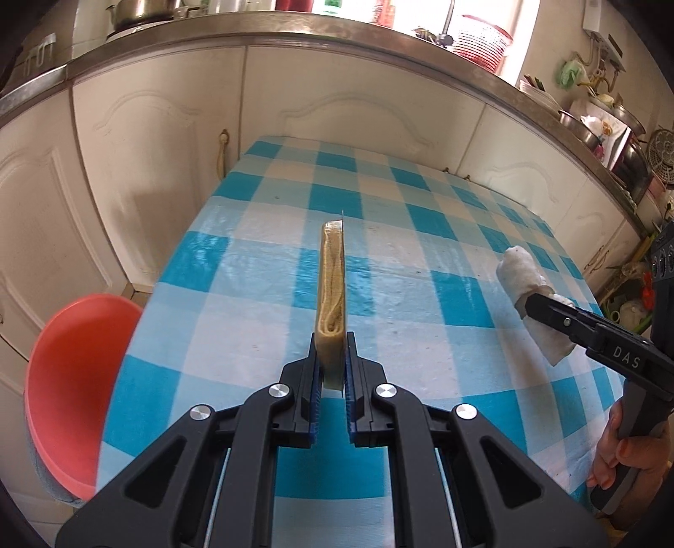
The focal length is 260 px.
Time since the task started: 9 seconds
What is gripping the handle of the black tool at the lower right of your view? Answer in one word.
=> Hand
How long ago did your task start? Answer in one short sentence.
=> The task started 9 seconds ago.
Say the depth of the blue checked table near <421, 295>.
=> 8 in
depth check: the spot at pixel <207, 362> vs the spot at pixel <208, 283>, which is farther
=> The spot at pixel <208, 283>
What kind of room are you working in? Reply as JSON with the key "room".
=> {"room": "kitchen"}
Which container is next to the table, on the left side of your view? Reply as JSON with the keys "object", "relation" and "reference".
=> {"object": "pink plastic basin", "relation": "next to", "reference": "table"}
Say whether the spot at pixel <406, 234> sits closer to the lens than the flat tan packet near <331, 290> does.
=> No
